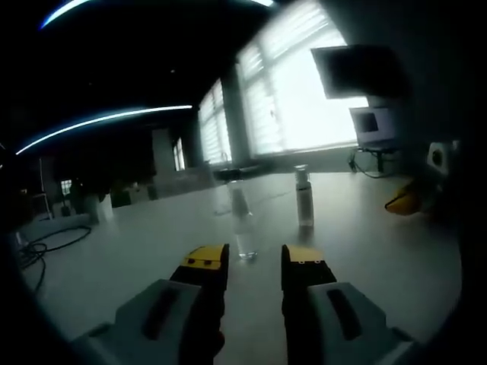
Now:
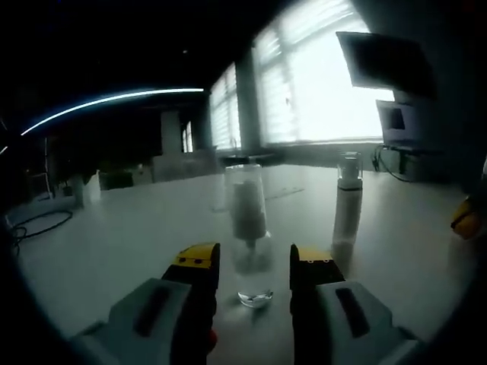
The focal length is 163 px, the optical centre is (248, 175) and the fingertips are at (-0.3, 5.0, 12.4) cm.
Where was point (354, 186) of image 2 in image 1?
[303, 187]
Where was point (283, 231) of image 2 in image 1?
[273, 230]
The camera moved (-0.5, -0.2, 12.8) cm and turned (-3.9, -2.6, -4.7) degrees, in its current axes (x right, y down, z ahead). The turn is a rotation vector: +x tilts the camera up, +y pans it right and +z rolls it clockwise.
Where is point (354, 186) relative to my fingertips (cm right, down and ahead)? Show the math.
Same point in image 1: (303, 187)
Lens distortion: too large to triangulate
Estimated depth ≈ 15.6 cm
Right of the camera ≈ 12.1 cm
Down from the camera ≈ 1.2 cm
Offset = (right, down, depth) - fingertips = (12.1, 1.2, 15.6) - (-0.3, 5.0, 12.4) = (12.4, -3.8, 3.2) cm
Between the fingers? no
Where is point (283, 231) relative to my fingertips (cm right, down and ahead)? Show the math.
Same point in image 1: (273, 230)
Lens distortion: too large to triangulate
Estimated depth ≈ 24.7 cm
Right of the camera ≈ 5.7 cm
Down from the camera ≈ 9.0 cm
Offset = (right, down, depth) - fingertips = (5.7, 9.0, 24.7) - (-0.3, 5.0, 12.4) = (6.0, 4.0, 12.3) cm
Between the fingers? no
